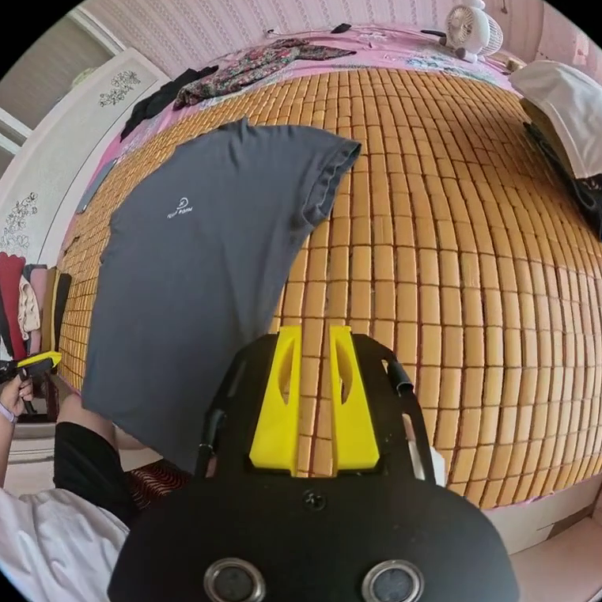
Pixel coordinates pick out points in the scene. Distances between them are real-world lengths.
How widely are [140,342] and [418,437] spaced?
30.4 cm

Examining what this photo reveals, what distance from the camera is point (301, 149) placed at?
0.819 ft

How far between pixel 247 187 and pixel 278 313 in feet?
0.55

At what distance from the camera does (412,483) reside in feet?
0.13

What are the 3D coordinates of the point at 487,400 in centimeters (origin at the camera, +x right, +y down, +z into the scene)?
(14.7, 7.5, 12.3)

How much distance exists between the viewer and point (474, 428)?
120 mm

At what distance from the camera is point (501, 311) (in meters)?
0.14

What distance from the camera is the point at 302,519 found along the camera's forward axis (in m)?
0.03

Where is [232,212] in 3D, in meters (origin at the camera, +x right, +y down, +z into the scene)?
(-0.082, -0.106, 0.248)

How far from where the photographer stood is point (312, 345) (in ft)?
0.59

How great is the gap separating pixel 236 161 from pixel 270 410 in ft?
1.07

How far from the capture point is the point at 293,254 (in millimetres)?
207

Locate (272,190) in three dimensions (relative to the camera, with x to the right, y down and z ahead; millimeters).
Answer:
(-34, -128, 240)

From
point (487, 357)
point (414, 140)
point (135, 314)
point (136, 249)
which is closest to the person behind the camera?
point (487, 357)

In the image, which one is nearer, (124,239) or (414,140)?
(414,140)

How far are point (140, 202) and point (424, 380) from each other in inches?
20.70

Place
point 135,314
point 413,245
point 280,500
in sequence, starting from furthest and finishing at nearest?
point 135,314 → point 413,245 → point 280,500

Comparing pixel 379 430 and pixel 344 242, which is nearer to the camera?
pixel 379 430

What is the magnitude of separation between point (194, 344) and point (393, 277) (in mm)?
199

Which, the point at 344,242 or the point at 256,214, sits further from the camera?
the point at 256,214

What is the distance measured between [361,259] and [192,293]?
179mm

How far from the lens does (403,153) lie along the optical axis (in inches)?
8.20

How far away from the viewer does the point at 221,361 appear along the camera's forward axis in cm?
19.6
